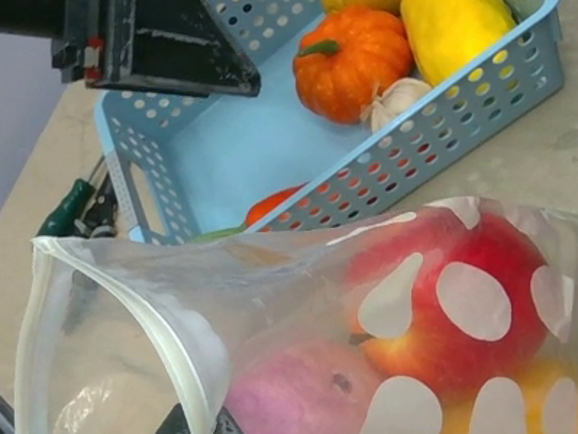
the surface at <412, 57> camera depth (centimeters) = 44.6
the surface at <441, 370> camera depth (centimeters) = 18.6
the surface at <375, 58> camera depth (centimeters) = 43.5
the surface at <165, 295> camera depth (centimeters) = 13.3
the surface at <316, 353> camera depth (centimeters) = 16.1
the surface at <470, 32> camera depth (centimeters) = 39.1
